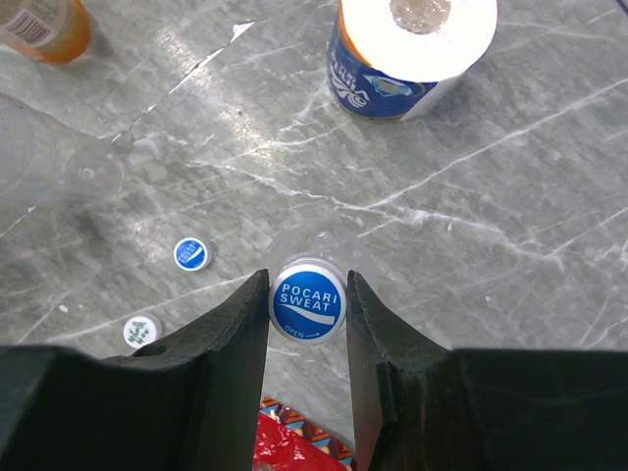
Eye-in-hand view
Operator: If the arm picks up objects in order from the right of the image to the left, which does it grab first, the colourless plastic bottle @ (53, 166) or the blue-topped bottle cap @ (308, 291)?
Robot: the blue-topped bottle cap
Operator: Were the colourless plastic bottle @ (53, 166) moved across to the gripper's other side, would it appear right of the gripper in the image?
Robot: yes
Operator: If the robot must leave behind whichever item appears nearer the bottom of the photo, which of the colourless plastic bottle @ (53, 166) or the blue-topped bottle cap @ (308, 291) does it take?
Robot: the colourless plastic bottle
Operator: If this photo were converted to a disparity image with closer points shown lighter, which would be darker, the blue-topped bottle cap @ (308, 291) or the colourless plastic bottle @ (53, 166)?
Robot: the colourless plastic bottle
Operator: After applying np.flipud to the image, which would appear lower, the colourless plastic bottle @ (53, 166) or the blue-topped bottle cap @ (308, 291)?
Robot: the colourless plastic bottle
